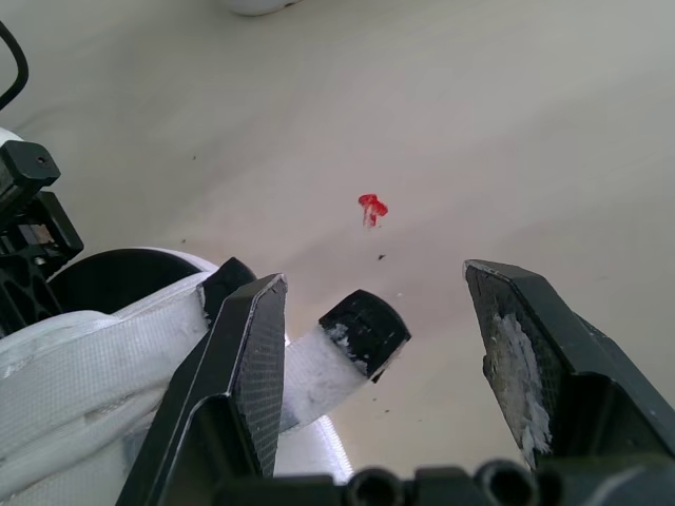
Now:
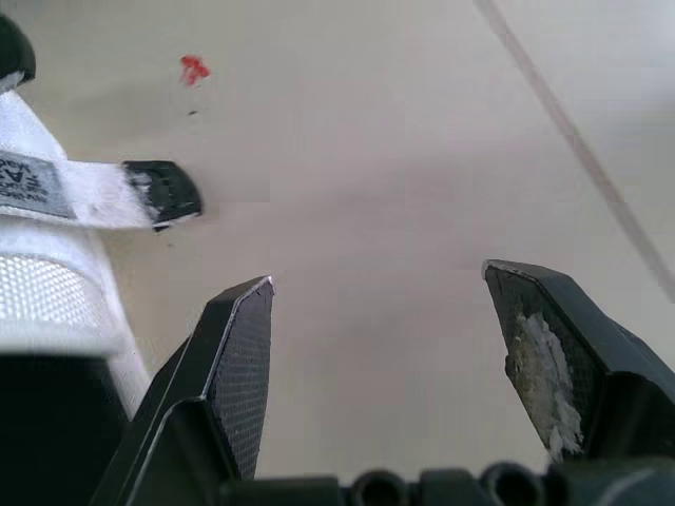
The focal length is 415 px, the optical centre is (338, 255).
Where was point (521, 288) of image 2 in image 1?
on the gripper
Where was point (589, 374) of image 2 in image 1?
on the gripper
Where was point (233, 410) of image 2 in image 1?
on the gripper
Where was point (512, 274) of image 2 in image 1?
on the gripper
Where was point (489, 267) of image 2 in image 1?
on the gripper
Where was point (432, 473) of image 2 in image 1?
on the gripper
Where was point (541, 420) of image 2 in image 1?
on the gripper
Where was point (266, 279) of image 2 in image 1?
on the gripper
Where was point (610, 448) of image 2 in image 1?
on the gripper
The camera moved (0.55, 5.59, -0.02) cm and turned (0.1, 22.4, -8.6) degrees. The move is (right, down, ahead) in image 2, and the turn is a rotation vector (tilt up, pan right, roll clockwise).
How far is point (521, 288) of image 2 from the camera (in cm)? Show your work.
Match in image 1: it moves with the camera, so can't triangulate
Estimated depth ≈ 8.2 cm
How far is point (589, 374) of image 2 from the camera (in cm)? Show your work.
Match in image 1: it moves with the camera, so can't triangulate
Estimated depth ≈ 6.4 cm
